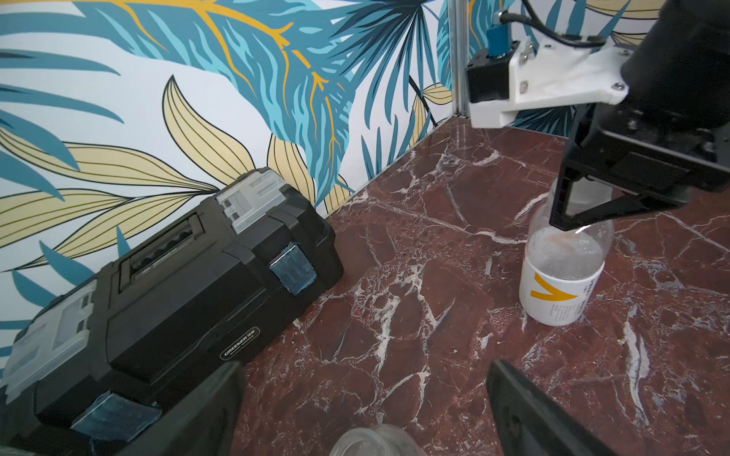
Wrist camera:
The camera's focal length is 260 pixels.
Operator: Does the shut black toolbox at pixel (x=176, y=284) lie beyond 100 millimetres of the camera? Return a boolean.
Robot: true
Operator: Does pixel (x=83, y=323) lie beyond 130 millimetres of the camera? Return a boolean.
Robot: true
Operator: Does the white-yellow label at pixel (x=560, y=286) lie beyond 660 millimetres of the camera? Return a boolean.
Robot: false
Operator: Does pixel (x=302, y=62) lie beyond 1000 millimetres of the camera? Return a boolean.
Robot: false
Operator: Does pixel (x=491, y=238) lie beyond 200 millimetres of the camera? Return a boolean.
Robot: true
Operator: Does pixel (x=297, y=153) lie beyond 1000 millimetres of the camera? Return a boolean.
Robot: false
